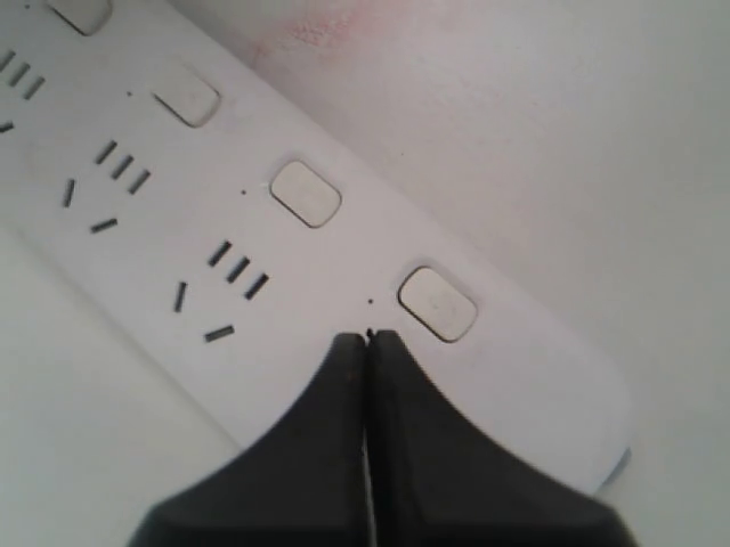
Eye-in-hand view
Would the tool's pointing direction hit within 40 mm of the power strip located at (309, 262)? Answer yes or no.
Yes

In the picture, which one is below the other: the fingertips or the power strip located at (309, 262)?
The fingertips

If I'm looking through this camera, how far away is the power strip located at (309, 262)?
143 mm

